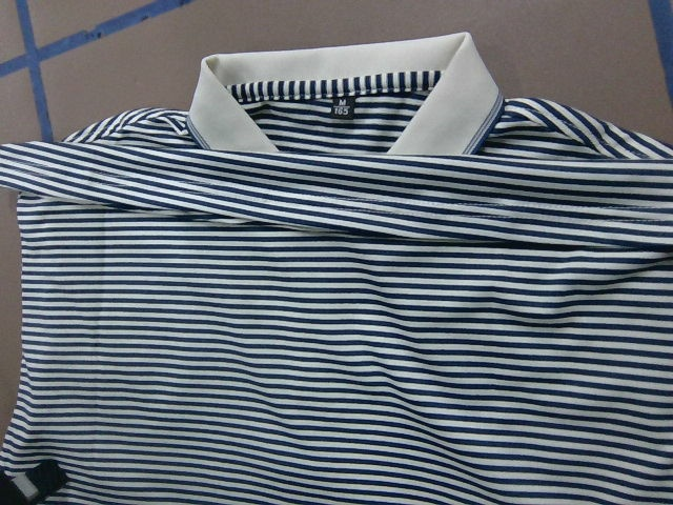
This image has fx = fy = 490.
The distance between the lens and the spot at pixel (x=74, y=334) is 35.2 cm.
The image puts the spot at pixel (x=405, y=254) at a depth of 28.5 cm.
The depth of the spot at pixel (x=127, y=122) exceeds that of the spot at pixel (x=650, y=205) by 7.9 cm.
From the viewpoint of this photo, the spot at pixel (x=300, y=469) is 30.9 cm away.
From the viewpoint of this photo, the spot at pixel (x=372, y=349) is 29.2 cm away.
The depth of the spot at pixel (x=425, y=176) is 27.5 cm.
The distance of the spot at pixel (x=425, y=176) from the spot at pixel (x=372, y=349) is about 10.7 cm.
